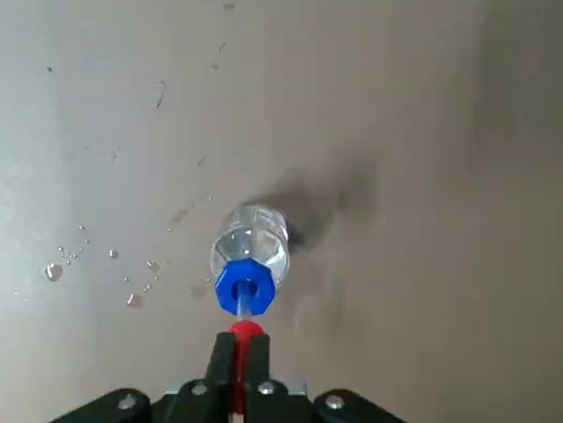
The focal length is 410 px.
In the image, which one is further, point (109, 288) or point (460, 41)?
point (109, 288)

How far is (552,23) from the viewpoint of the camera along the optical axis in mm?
307

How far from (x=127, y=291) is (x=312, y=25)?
26.7 cm

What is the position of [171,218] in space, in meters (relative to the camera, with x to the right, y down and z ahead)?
(-0.091, 0.006, 0.340)

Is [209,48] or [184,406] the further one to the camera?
[209,48]

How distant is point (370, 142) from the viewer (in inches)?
12.89

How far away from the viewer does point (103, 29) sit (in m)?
0.296

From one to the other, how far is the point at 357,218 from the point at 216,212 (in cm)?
11.7

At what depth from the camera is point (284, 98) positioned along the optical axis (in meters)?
0.315

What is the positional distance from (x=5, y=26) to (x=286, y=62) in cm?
20.8

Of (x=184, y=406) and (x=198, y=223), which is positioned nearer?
(x=184, y=406)

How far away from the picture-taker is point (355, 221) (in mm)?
346

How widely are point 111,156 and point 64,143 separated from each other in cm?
3.8

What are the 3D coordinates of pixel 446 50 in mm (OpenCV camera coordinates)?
(123, -120, 309)

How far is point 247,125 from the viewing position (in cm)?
32.0

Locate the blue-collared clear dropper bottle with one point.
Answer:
(248, 248)

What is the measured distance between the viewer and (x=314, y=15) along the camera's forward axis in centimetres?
29.9

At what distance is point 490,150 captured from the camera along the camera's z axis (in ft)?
1.092
